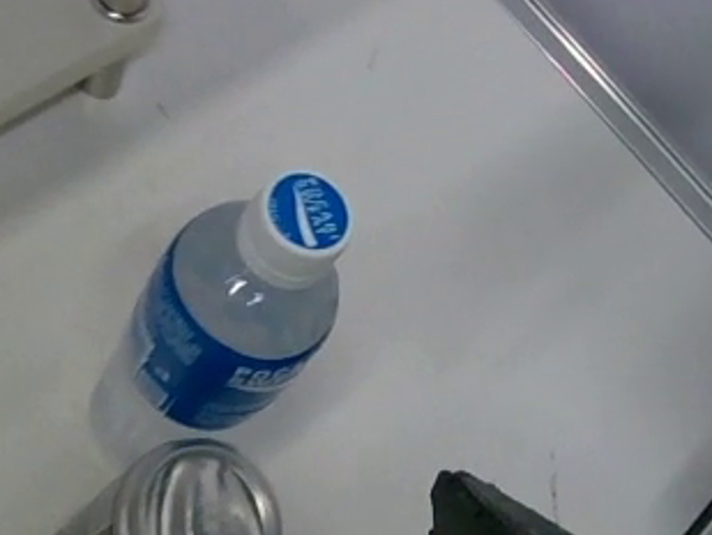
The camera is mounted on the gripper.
**Question:** Work out how far pixel 316,222 is from the camera's viewpoint. Give it in centimeters. No need to be exact. Leave out the unit.
**Answer:** 26

**Question:** Compute the depth of the bottle at pixel 233,333 in camera coordinates. Give it in centimeters. No need to be exact. Leave out the unit.
**Answer:** 28

**Question:** What depth would a depth sensor at the camera report for pixel 220,360? Give it in centimeters. No need to be exact. Leave out the unit.
**Answer:** 29

**Question:** How far is pixel 425,478 from me, looking through this camera? Give it in centimeters. No need to be exact. Leave out the unit.
**Answer:** 48

